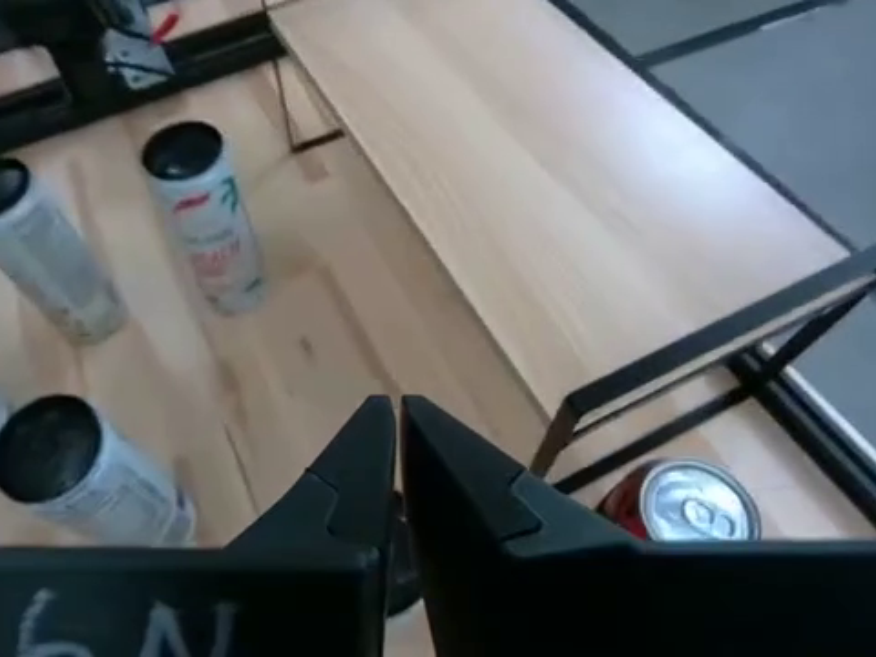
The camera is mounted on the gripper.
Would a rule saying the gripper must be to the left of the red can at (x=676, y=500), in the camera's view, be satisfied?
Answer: yes
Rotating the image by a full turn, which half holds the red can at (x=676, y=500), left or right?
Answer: right
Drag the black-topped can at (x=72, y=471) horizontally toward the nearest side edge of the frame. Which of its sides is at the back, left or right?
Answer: right
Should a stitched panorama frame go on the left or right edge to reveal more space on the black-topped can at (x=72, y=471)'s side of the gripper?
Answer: left
